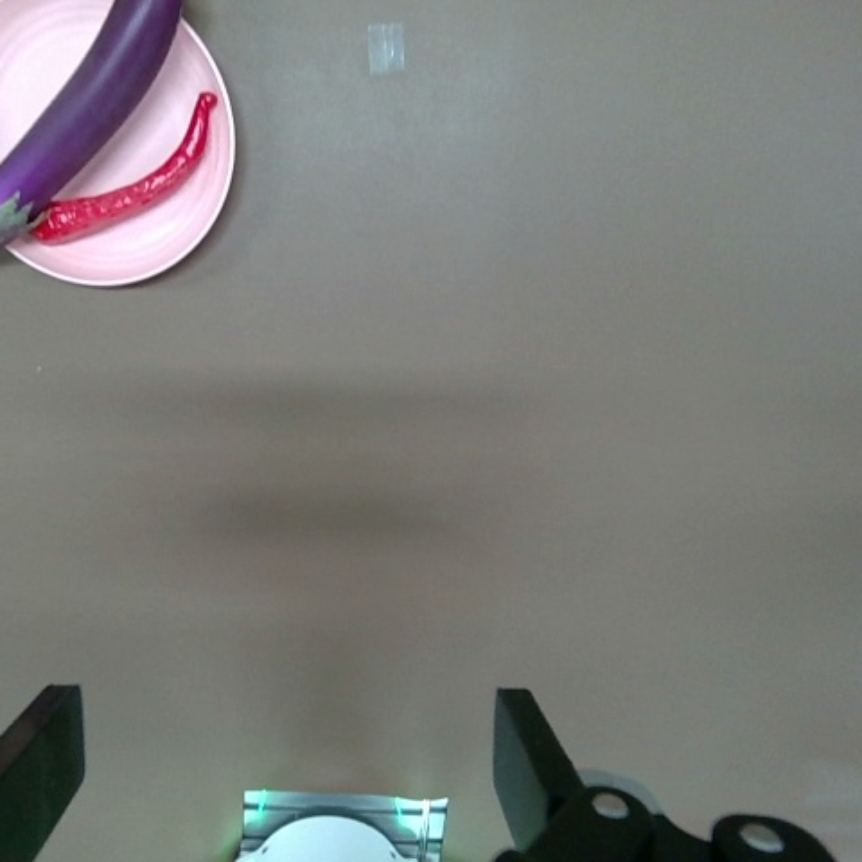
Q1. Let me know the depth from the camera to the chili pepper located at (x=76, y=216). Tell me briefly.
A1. Maybe 19.2 in.

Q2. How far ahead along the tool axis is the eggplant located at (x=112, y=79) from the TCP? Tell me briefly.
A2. 11.8 in.

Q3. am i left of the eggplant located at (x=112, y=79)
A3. no

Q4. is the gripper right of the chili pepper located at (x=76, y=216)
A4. yes

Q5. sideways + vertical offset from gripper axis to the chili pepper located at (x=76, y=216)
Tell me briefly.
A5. Shift 6.8 in left and 7.5 in up.

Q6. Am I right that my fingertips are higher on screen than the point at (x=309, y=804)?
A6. Yes.

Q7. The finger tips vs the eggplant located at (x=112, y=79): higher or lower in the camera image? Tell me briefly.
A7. In the camera image, the finger tips appear lower than the eggplant located at (x=112, y=79).

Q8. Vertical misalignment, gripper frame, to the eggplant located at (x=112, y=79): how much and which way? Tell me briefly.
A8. A correction of 10.4 in up.

